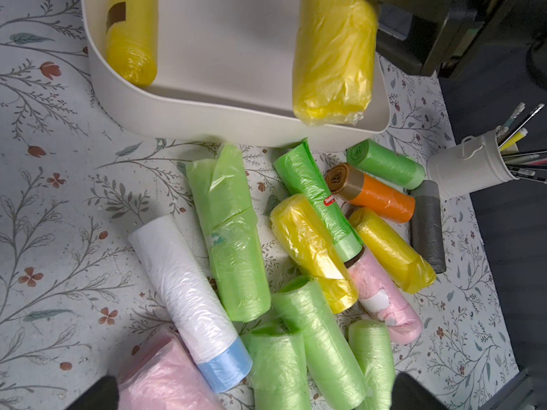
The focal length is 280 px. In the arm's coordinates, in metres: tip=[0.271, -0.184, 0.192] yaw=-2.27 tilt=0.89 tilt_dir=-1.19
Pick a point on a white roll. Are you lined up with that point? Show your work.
White roll: at (199, 317)
Spot straight below the gripper: (162, 351)
Gap right in the picture: about 0.028 m
Gap up in the picture: about 0.023 m
Picture right, in the arm's axes = (cos(yaw), sin(yaw)) = (cos(-2.27), sin(-2.27)) = (-0.644, -0.765)
Picture up, in the arm's axes = (-sin(yaw), cos(yaw)) = (0.765, -0.644)
Move = gap right * picture right + gap up * picture up = 0.028 * (-0.644, -0.765) + 0.023 * (0.765, -0.644) = (0.000, -0.036) m
Target = tip + move = (0.271, -0.184) + (0.000, -0.036) = (0.271, -0.220) m
Length of the move = sqrt(0.000^2 + (-0.036)^2) = 0.036 m
Lined up (within 0.02 m)? 0.036 >= 0.02, so no
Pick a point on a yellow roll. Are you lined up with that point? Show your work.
Yellow roll: at (131, 26)
Spot straight below the gripper: (162, 351)
Gap right in the picture: about -0.053 m
Gap up in the picture: about 0.252 m
Picture right, in the arm's axes = (cos(yaw), sin(yaw)) = (cos(-2.27), sin(-2.27)) = (-0.644, -0.765)
Picture up, in the arm's axes = (-sin(yaw), cos(yaw)) = (0.765, -0.644)
Move = gap right * picture right + gap up * picture up = -0.053 * (-0.644, -0.765) + 0.252 * (0.765, -0.644) = (0.227, -0.122) m
Target = tip + move = (0.271, -0.184) + (0.227, -0.122) = (0.498, -0.306) m
Length of the move = sqrt(0.227^2 + (-0.122)^2) = 0.258 m
Lined up (within 0.02 m)? 0.258 >= 0.02, so no
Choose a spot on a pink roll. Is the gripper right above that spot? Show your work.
Pink roll: at (382, 299)
Spot straight below the gripper: (162, 351)
Gap right in the picture: about 0.262 m
Gap up in the picture: about 0.043 m
Picture right, in the arm's axes = (cos(yaw), sin(yaw)) = (cos(-2.27), sin(-2.27)) = (-0.644, -0.765)
Picture up, in the arm's axes = (-sin(yaw), cos(yaw)) = (0.765, -0.644)
Move = gap right * picture right + gap up * picture up = 0.262 * (-0.644, -0.765) + 0.043 * (0.765, -0.644) = (-0.136, -0.228) m
Target = tip + move = (0.271, -0.184) + (-0.136, -0.228) = (0.135, -0.412) m
Length of the move = sqrt((-0.136)^2 + (-0.228)^2) = 0.265 m
Lined up (within 0.02 m)? 0.265 >= 0.02, so no
